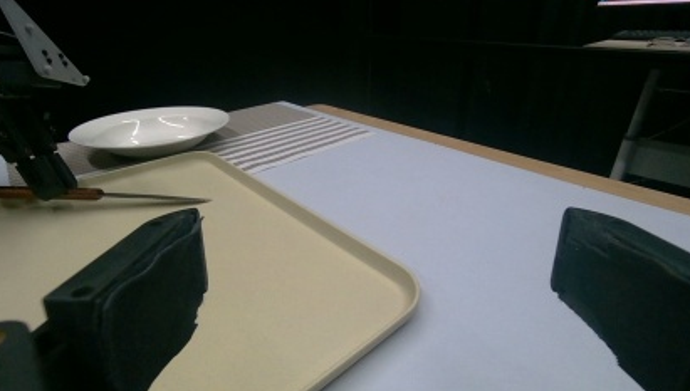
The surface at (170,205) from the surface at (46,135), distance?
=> Approx. 13.6 centimetres
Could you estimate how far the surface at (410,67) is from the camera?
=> Approx. 167.2 centimetres
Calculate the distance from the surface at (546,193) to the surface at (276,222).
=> Approx. 28.9 centimetres
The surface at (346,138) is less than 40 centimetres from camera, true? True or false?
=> False
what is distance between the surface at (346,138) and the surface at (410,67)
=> Approx. 125.1 centimetres
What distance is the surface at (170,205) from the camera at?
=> Approx. 37.3 centimetres
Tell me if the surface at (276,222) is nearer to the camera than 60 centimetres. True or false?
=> True
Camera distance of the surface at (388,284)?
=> Approx. 26.2 centimetres
